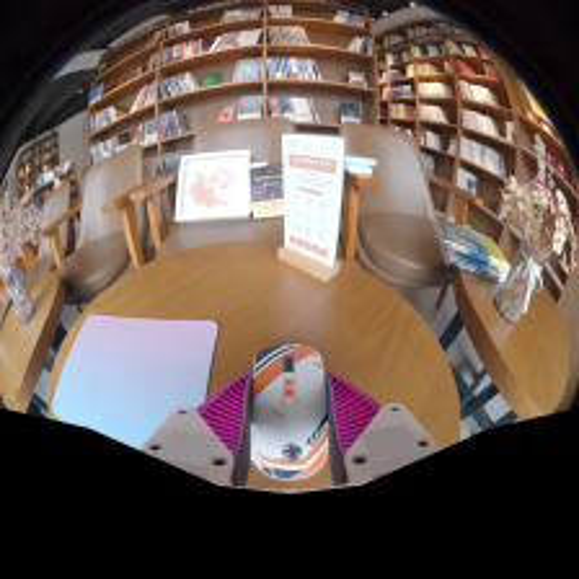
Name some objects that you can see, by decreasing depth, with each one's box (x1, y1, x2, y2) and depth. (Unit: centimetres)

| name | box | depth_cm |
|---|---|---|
| stack of books | [269, 96, 321, 121] | 127.5 |
| stack of books | [238, 96, 264, 119] | 123.9 |
| brown leather chair | [155, 116, 295, 258] | 77.4 |
| white framed picture | [176, 150, 251, 222] | 76.9 |
| brown leather chair | [341, 124, 455, 287] | 71.6 |
| stack of books | [344, 155, 377, 176] | 55.0 |
| pink blue mouse pad | [52, 315, 217, 450] | 20.2 |
| pink blue mouse pad | [251, 344, 328, 481] | 12.2 |

